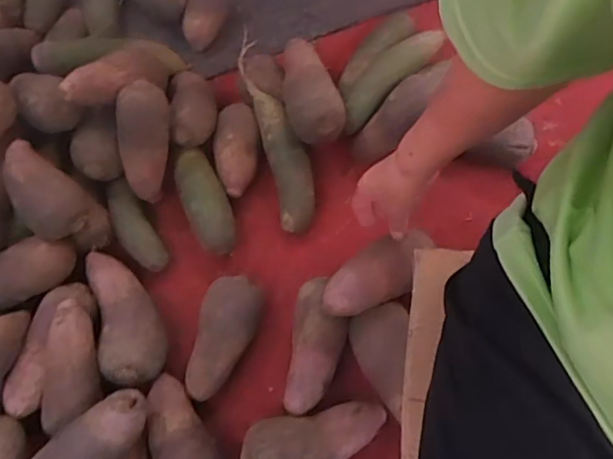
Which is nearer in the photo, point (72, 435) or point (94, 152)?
point (72, 435)

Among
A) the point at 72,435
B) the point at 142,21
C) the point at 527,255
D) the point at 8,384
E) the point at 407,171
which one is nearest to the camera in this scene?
the point at 527,255

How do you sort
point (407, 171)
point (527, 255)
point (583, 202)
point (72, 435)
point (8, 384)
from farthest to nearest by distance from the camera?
point (8, 384)
point (72, 435)
point (407, 171)
point (527, 255)
point (583, 202)

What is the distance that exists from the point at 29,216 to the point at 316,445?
1.445 ft

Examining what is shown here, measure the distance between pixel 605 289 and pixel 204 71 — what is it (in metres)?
0.694

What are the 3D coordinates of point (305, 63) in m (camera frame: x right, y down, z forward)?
(-0.002, -0.225, 0.712)

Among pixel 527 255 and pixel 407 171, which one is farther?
pixel 407 171

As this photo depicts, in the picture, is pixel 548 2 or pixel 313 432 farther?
pixel 313 432

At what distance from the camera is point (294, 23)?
0.857 m

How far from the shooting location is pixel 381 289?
59.3 centimetres

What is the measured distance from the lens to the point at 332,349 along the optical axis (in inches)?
23.88

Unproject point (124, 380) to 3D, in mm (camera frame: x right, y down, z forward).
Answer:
(-218, 181, 629)

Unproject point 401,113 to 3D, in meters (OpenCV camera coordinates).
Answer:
(0.126, -0.154, 0.695)

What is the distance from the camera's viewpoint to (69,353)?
0.601 m

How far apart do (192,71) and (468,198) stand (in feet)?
1.504

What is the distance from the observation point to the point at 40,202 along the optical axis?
0.642 meters

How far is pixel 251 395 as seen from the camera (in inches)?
26.44

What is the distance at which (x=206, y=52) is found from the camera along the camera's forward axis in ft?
2.761

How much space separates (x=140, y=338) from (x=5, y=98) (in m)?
0.333

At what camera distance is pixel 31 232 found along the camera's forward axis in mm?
668

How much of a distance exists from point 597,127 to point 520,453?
33.0cm

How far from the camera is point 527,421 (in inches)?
19.85

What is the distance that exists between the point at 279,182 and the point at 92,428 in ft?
1.212
